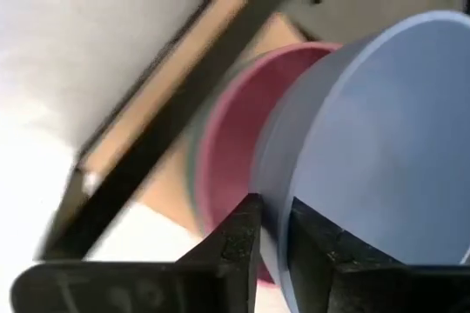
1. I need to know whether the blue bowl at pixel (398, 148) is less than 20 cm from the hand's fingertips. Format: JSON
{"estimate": true}
